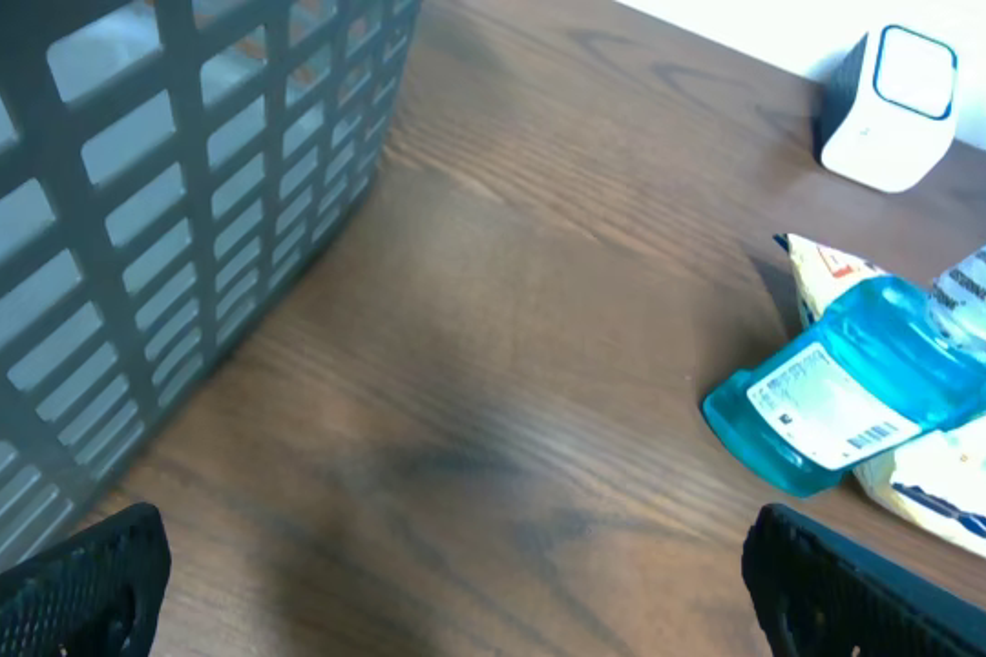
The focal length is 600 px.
How far is the bottle at (895, 371) beyond where the jaws currently end, along the gripper axis? 6.0 in
For the bottle at (895, 371), what's the left/right correction for the gripper? right: 7.5 in
